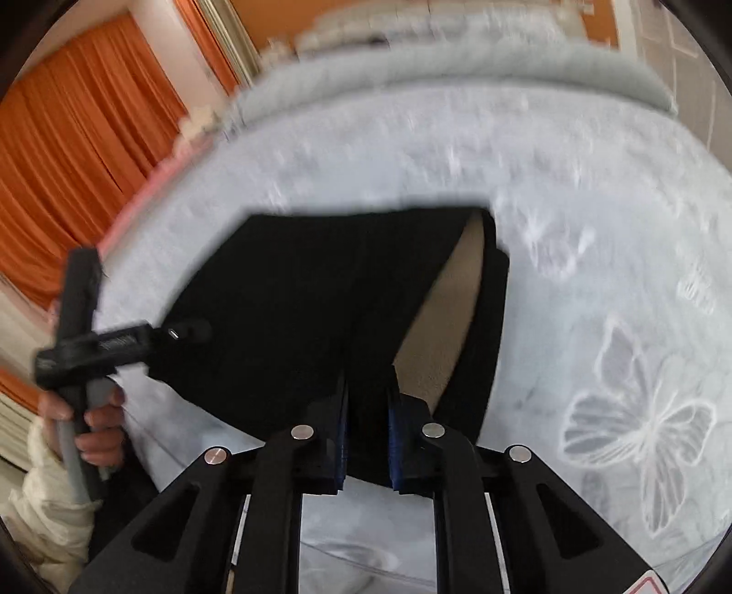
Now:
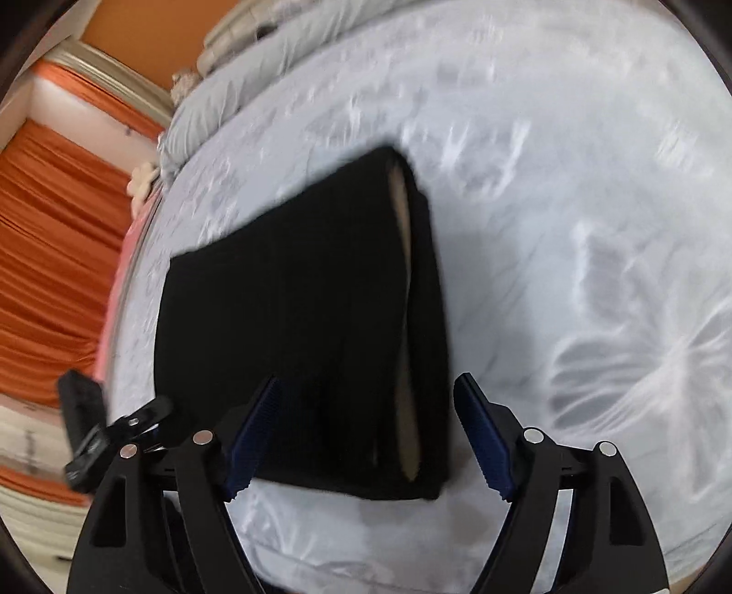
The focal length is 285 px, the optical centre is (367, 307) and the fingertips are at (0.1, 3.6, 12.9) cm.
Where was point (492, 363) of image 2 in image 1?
[530, 393]
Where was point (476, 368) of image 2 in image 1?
[518, 394]
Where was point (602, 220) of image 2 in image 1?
[626, 319]
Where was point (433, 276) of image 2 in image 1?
[499, 320]
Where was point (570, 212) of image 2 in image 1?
[607, 307]
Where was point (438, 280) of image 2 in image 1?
[501, 324]
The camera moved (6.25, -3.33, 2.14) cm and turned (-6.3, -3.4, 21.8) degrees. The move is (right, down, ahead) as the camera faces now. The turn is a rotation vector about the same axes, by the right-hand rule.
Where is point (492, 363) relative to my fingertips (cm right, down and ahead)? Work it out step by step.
Match in image 1: (530, 393)
Lens distortion: too large to triangulate
Depth ≈ 13.1 cm
Right of the camera ≈ 6.2 cm
Down from the camera ≈ 2.8 cm
From the fingertips = (right, down, depth) − fingertips = (6.2, 2.8, 13.1) − (0.1, 3.6, 12.9) = (6.1, -0.8, 0.2) cm
Between the fingers? no
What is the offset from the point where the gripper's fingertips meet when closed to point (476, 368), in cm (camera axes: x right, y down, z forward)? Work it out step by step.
Match in image 1: (518, 394)
Lens distortion: too large to triangulate
Depth ≈ 13.5 cm
Right of the camera ≈ 5.5 cm
Down from the camera ≈ 3.1 cm
From the fingertips = (right, down, depth) − fingertips = (5.5, 3.1, 13.5) − (0.1, 3.6, 12.9) = (5.4, -0.5, 0.6) cm
Between the fingers? no
